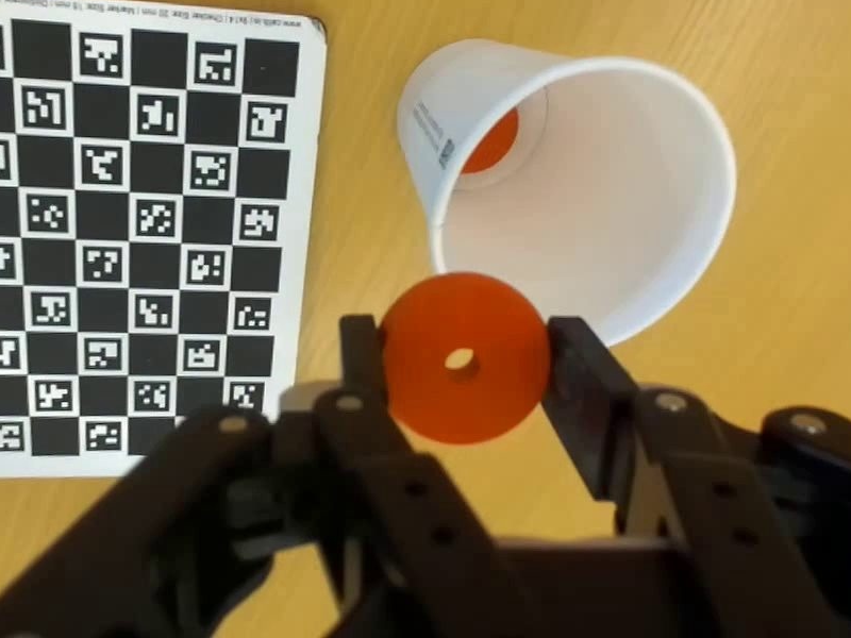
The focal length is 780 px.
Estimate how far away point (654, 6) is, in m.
0.304
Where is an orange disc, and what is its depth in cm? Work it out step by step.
Pixel: (487, 375)
Opposite edges: (463, 273), (469, 443)
Size in the image = √((469 - 463)² + (443 - 273)²) = 170 px
True size ≈ 3.7 cm
Depth = focal length × true size / size in the image = 780 × 3.7 / 170 = 17.0 cm
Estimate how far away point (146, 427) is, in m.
0.336
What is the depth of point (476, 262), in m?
0.268
